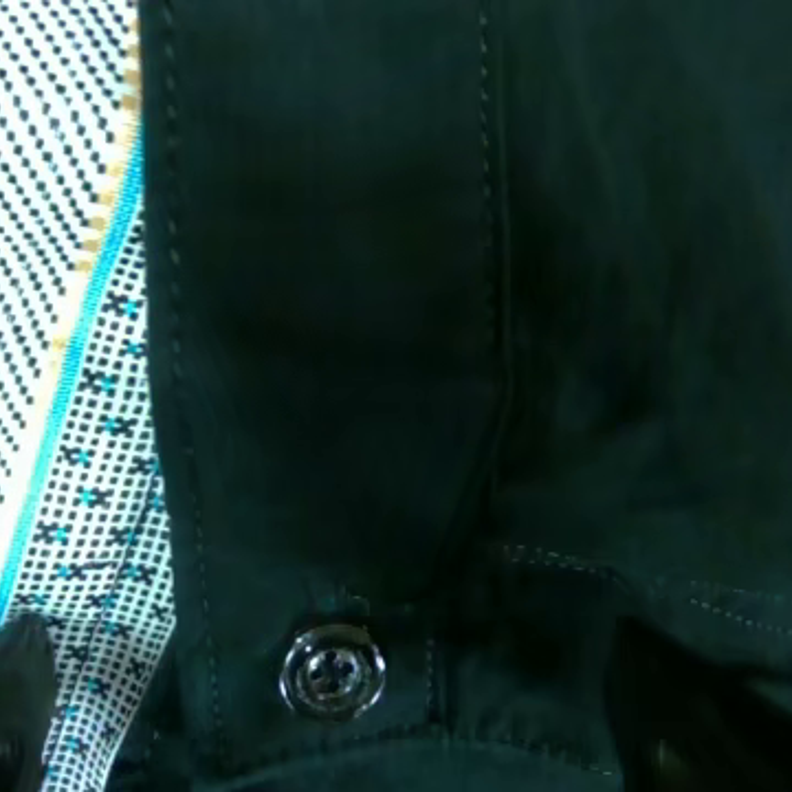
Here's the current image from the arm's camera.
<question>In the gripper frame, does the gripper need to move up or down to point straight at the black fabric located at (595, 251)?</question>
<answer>up</answer>
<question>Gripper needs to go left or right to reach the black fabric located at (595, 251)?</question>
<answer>right</answer>
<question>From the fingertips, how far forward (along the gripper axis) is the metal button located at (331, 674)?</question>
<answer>9 mm</answer>
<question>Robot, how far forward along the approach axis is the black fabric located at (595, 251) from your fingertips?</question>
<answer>40 mm</answer>
